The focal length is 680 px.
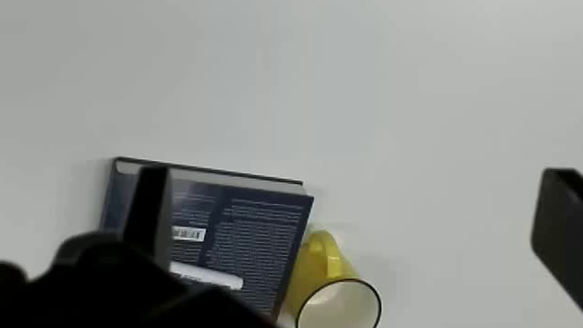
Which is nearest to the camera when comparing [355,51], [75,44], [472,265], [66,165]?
[75,44]

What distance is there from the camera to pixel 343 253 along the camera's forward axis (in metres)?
0.82

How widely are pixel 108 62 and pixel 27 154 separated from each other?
0.398 ft

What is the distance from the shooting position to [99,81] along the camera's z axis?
63.2cm

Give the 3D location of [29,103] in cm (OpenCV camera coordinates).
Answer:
(-24.8, -5.7, 61.9)

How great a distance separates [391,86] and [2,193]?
0.42 metres

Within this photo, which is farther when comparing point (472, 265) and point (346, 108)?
point (472, 265)

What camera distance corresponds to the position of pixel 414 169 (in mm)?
799

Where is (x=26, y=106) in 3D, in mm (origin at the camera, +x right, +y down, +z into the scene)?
(-251, -54, 619)

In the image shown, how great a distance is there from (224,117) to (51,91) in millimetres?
174

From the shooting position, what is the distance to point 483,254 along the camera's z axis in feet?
2.92

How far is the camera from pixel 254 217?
69.6cm

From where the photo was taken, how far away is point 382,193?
79.8cm

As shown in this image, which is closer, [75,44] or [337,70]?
[75,44]

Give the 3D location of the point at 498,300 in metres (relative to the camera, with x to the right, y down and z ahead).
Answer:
(0.268, 0.177, 0.934)

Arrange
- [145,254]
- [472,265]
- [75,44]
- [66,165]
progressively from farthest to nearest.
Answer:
[472,265]
[66,165]
[75,44]
[145,254]

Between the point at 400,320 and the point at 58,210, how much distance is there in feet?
1.50

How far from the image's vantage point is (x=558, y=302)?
38.25 inches

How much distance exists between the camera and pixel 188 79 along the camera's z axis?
660 mm

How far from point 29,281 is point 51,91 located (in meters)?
0.55

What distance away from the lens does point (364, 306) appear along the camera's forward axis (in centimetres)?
74.8

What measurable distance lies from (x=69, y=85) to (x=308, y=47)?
240 millimetres
